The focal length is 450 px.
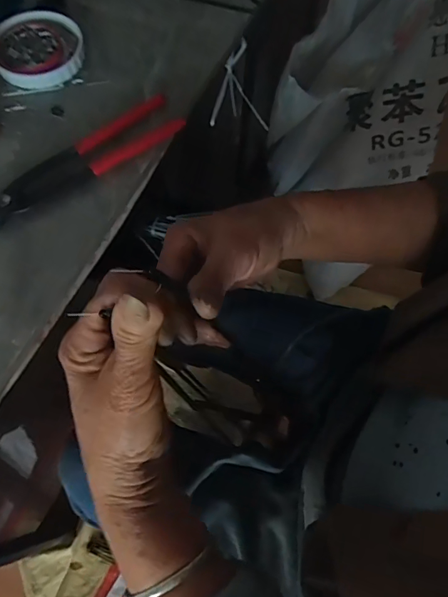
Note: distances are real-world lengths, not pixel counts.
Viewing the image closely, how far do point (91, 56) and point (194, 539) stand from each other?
44.9cm

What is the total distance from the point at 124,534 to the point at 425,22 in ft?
3.148

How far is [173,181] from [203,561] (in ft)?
3.347

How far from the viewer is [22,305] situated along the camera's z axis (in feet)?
1.162

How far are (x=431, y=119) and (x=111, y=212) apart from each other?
827mm

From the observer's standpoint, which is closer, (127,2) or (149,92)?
(149,92)

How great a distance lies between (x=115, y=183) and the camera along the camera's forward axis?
0.393 metres

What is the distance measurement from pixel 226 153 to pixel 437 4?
0.510 meters

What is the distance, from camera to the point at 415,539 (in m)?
0.226

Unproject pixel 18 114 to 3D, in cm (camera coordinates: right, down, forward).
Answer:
(-19.5, -17.5, 42.9)

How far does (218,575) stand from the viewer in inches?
9.91

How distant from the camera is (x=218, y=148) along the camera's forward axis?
1091 millimetres

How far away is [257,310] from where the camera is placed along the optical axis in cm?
59.8

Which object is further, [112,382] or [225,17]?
[225,17]

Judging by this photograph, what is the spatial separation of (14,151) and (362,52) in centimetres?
70.8

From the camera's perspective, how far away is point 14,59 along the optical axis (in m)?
0.451

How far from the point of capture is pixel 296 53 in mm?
816

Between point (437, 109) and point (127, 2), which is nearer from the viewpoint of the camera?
point (127, 2)

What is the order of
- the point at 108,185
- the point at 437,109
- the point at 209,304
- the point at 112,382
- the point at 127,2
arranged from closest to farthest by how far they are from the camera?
the point at 112,382 < the point at 209,304 < the point at 108,185 < the point at 127,2 < the point at 437,109

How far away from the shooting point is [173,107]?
434 mm

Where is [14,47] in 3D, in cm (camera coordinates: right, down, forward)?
(-21.2, -25.3, 45.6)

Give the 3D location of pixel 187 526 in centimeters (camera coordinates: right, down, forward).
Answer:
(-2.1, 13.3, 25.6)

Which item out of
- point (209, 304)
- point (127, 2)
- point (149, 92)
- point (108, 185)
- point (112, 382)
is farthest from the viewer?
point (127, 2)
